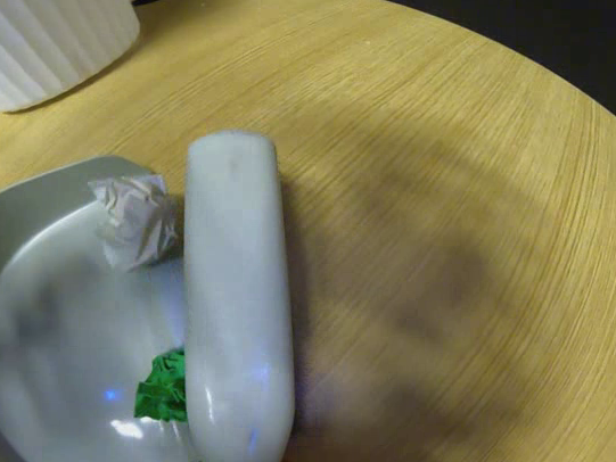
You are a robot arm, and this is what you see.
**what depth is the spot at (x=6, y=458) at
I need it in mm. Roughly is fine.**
104

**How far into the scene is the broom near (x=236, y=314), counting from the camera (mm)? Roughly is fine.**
108

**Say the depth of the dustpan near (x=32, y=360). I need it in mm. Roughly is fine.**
138

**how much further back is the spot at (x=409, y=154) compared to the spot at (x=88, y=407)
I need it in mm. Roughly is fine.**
72

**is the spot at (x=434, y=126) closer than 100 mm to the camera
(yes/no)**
No.

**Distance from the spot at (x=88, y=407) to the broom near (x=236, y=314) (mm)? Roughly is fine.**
103

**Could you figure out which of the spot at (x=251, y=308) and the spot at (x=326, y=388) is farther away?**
spot at (x=326, y=388)

